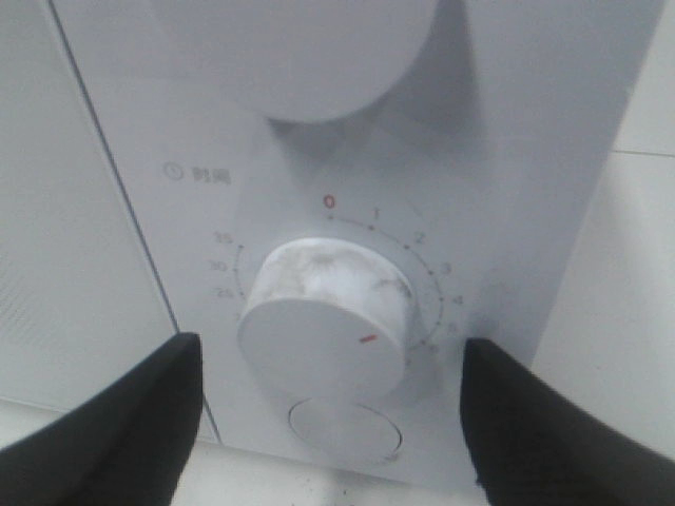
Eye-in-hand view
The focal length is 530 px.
Need the closer of the point at (x=250, y=103) and the point at (x=290, y=431) to the camera. the point at (x=250, y=103)
The point at (x=446, y=368) vs the point at (x=380, y=294): how much deeper into the scene is the first in centimetres? A rough figure will do. approx. 3 cm
Depth reading at the point at (x=564, y=211) in centimetres? A rough figure will do. approx. 9 cm
What's the camera's distance to the point at (x=624, y=355) in centimetres? A rough figure will do. approx. 23 cm
Checking: how far is the point at (x=224, y=386) from my camera right now in centimetres? A rough figure will do. approx. 16 cm
